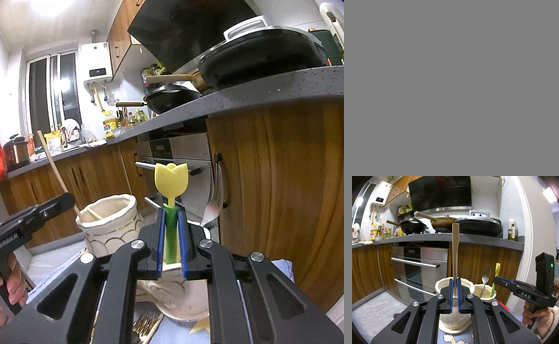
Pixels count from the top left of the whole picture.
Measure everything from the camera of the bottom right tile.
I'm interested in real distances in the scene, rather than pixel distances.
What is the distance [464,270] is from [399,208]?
1.516 m

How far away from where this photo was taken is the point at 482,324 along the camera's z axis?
0.043 meters

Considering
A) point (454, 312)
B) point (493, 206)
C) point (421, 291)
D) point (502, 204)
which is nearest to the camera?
point (454, 312)

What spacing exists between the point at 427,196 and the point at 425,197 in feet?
0.144

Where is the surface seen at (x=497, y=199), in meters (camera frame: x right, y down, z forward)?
(0.558, -0.819, 0.708)

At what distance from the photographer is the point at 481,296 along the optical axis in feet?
0.752

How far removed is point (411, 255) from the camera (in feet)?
1.743

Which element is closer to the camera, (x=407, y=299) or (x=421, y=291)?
(x=421, y=291)

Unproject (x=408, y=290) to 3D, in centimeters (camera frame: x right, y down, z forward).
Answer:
(-44.3, 27.0, 62.2)

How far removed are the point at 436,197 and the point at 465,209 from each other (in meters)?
0.417

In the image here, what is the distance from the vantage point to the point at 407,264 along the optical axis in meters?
0.558

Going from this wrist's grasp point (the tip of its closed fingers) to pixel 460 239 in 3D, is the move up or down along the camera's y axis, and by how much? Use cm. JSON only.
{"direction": "up", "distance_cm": 14.8}

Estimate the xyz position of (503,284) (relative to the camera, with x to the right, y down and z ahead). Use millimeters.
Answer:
(109, 53, 152)

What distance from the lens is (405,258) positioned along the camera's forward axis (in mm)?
555

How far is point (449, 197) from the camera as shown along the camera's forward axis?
29.81 inches

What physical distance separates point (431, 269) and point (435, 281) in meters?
0.086

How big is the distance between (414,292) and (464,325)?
59.1 centimetres

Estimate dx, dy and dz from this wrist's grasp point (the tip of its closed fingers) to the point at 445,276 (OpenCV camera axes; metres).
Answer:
(-0.065, 0.062, 0.364)

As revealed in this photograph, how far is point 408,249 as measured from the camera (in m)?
0.532

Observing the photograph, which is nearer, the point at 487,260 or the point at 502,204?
the point at 487,260

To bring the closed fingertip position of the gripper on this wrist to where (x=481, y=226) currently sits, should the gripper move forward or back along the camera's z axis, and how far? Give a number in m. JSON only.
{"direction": "forward", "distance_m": 0.213}

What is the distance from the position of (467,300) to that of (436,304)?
1.26 inches

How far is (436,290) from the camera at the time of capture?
0.143 metres

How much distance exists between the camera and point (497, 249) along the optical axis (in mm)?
388

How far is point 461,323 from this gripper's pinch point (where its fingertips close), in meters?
0.112

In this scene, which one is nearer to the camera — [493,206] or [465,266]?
[465,266]

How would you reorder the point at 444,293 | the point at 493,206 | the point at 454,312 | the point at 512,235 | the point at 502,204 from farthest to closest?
the point at 493,206 → the point at 502,204 → the point at 512,235 → the point at 454,312 → the point at 444,293
